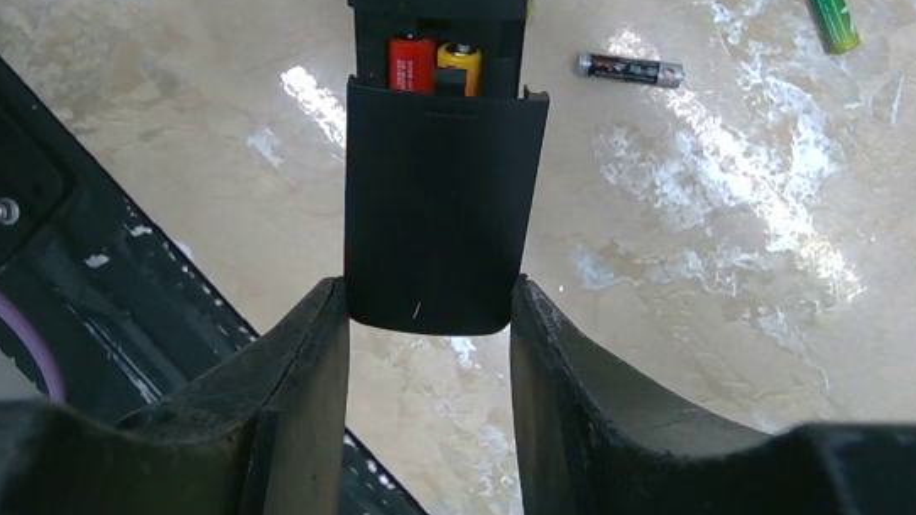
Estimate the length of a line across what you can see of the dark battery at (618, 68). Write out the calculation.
Actual size ≈ 4.4 cm
Edges: (576, 63), (684, 77)
Size in pixels = √((684 - 576)² + (77 - 63)²) = 109 px
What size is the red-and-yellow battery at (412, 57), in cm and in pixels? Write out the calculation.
Actual size ≈ 1.0 cm
Edges: (412, 37), (412, 90)
Size in pixels = 90 - 37 = 53 px
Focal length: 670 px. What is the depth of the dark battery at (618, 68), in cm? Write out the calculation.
Depth = focal length · actual size / size in pixels = 670 · 4.4 / 109 = 27.0 cm
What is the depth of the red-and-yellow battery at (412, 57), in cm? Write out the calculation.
Depth = focal length · actual size / size in pixels = 670 · 1.0 / 53 = 12.6 cm
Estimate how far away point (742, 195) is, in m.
0.280
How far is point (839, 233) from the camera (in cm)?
27.6
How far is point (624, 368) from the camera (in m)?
0.093
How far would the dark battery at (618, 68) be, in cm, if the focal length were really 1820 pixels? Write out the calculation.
Depth = focal length · actual size / size in pixels = 1820 · 4.4 / 109 = 73.5 cm
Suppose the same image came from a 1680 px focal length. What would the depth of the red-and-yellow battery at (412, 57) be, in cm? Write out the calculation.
Depth = focal length · actual size / size in pixels = 1680 · 1.0 / 53 = 31.7 cm
